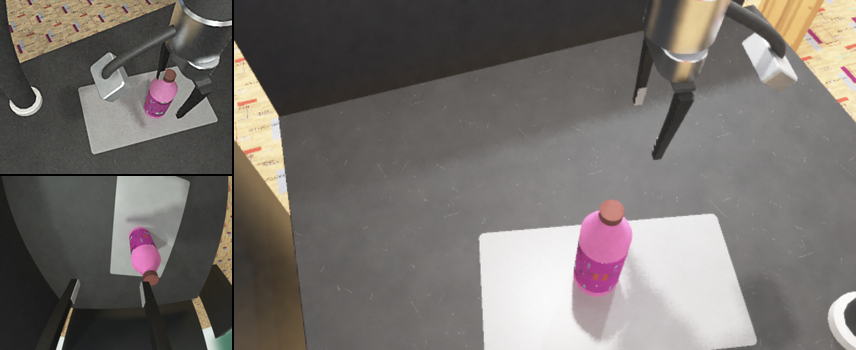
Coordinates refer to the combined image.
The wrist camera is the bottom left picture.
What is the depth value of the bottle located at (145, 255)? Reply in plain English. Around 23.6 cm.
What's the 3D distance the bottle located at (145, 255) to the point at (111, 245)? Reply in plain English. approx 17.9 cm
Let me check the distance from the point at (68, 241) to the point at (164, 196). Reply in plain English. Roughly 34.6 cm in a straight line.
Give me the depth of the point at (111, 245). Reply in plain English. Roughly 39.4 cm.
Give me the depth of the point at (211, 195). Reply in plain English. About 25.0 cm.
